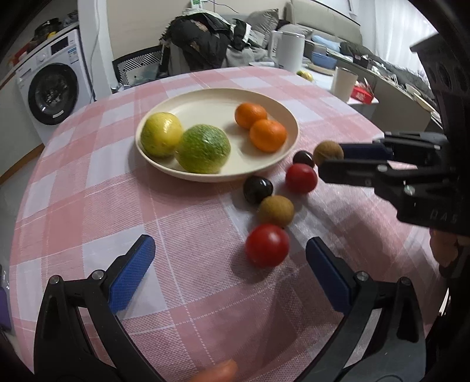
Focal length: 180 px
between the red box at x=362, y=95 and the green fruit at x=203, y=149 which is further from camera The red box
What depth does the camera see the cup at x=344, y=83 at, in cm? 57.3 cm
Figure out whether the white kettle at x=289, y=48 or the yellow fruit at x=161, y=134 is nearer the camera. The yellow fruit
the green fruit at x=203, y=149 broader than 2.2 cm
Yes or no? Yes
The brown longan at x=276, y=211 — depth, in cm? 15.0 cm
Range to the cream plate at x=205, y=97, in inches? 12.1 in
